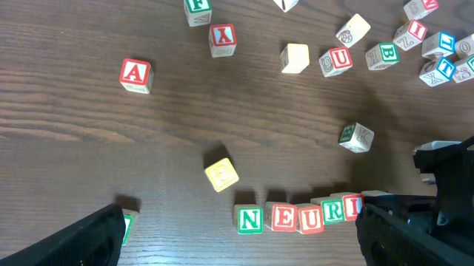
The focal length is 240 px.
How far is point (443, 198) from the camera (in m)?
0.216
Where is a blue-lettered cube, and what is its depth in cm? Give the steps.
Pixel: (438, 70)
Edge pixels: (433, 60), (442, 83)
Apparent size = √((442 - 433)² + (83 - 60)²) = 25 px
Real size ≈ 3.9 cm
Distance = focal length · real size / apparent size = 240 · 3.9 / 25 = 37.4 cm
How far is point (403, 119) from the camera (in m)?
0.374
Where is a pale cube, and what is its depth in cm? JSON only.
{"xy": [352, 32], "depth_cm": 34.9}
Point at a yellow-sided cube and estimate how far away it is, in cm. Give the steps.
Pixel: (221, 173)
Edge pixels: (215, 163), (228, 186)
Apparent size = √((228 - 215)² + (186 - 163)²) = 26 px
Real size ≈ 3.0 cm
Distance = focal length · real size / apparent size = 240 · 3.0 / 26 = 27.7 cm
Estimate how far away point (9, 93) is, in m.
0.275
